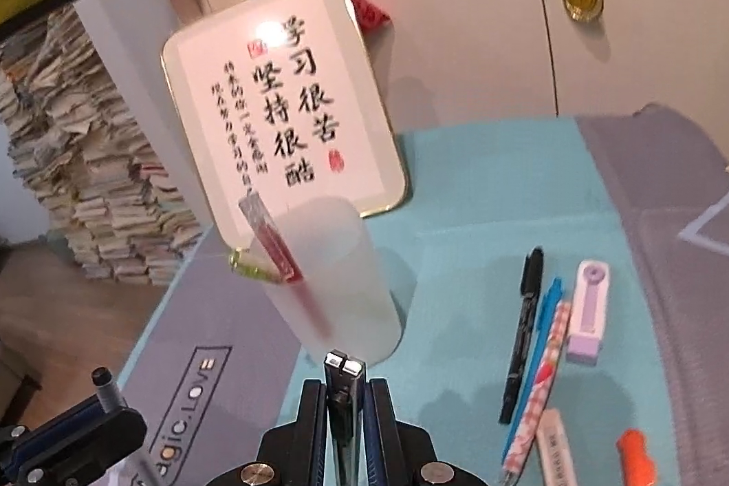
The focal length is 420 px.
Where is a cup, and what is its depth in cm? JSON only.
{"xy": [340, 287], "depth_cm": 23.0}
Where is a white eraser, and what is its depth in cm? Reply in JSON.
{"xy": [560, 452], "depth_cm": 18.9}
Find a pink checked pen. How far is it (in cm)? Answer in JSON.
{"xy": [542, 390], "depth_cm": 21.0}
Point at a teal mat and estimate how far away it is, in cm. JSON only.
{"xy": [484, 197], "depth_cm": 36.3}
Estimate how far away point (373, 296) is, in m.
0.25
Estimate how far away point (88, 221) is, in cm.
130.8
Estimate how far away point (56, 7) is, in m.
0.35
